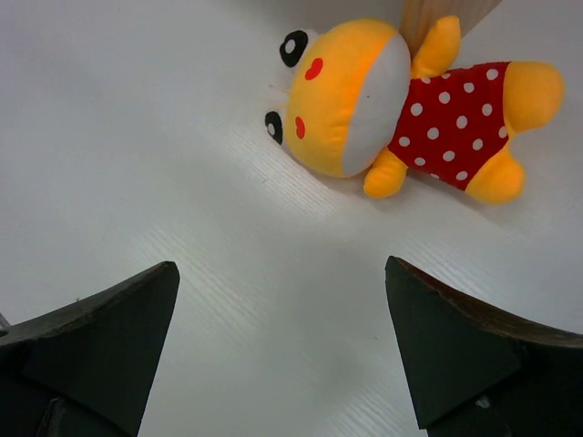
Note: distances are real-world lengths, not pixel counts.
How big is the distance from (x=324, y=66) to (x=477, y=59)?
155 mm

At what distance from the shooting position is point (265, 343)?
0.312 meters

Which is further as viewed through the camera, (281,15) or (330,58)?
(281,15)

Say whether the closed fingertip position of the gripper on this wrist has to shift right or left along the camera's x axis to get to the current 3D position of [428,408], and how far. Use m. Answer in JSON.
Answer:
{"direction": "right", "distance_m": 0.044}

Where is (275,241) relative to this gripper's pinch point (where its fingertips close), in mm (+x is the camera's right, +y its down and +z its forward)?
(-11, -1, 172)

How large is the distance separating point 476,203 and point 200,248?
9.54 inches

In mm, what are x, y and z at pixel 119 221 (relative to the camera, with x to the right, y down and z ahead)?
(-174, 1, 360)

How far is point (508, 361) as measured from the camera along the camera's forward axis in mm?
64

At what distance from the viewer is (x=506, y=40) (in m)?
0.299

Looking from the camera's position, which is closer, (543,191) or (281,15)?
(543,191)

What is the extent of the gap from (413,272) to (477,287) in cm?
19.2

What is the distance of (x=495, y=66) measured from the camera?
243mm

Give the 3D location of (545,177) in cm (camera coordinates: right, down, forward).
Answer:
(19.8, -3.5, 27.9)

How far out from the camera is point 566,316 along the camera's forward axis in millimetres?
264

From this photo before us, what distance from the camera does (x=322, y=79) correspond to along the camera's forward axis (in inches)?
9.31

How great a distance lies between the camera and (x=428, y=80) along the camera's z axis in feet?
0.798

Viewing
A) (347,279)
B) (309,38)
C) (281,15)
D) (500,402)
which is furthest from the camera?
(281,15)

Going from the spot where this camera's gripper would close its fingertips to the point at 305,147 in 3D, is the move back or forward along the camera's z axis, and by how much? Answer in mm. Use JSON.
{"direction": "forward", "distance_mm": 117}

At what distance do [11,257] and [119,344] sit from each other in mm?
386

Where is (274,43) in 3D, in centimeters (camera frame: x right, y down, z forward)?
(-1.8, -17.2, 34.6)

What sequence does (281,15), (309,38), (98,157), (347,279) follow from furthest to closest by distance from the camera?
(98,157)
(281,15)
(347,279)
(309,38)

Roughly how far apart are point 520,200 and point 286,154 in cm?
19.7

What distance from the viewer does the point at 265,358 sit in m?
0.310

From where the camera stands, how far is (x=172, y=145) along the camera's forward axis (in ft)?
1.173

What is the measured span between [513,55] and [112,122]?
385mm

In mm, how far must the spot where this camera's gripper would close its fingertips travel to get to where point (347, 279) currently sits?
165

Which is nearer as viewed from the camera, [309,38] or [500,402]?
[500,402]
